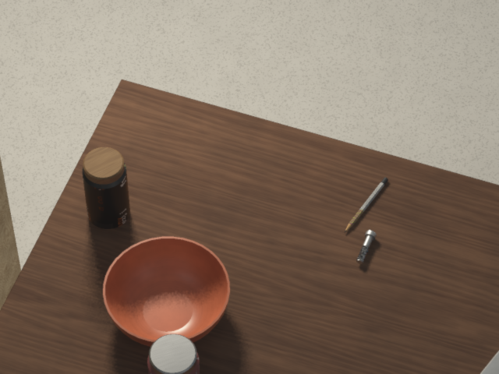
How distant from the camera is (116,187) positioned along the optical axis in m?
2.481

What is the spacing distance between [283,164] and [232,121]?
11.1cm

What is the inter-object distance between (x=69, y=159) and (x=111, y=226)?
3.088 feet

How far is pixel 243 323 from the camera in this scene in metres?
2.464

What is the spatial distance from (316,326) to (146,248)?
0.260m

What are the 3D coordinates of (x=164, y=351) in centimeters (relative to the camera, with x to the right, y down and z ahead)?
(-11.1, 21.2, 231.9)

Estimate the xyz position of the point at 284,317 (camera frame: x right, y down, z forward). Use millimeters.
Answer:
(48, 180, 2470)

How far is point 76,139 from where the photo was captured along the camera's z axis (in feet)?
11.481

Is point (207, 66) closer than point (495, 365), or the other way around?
point (495, 365)

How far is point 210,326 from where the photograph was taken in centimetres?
239.2

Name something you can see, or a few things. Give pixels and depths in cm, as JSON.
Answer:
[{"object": "bowl", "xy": [166, 290], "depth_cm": 249.2}, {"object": "bolt", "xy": [366, 245], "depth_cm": 252.7}]

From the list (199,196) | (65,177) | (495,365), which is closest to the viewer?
(495,365)

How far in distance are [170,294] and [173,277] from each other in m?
0.025

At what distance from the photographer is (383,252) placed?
253.5cm

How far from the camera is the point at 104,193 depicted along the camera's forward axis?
2.483m

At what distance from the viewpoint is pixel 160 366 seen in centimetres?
230.5

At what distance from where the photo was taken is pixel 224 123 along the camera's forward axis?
2674 mm

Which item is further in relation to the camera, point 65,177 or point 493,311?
point 65,177
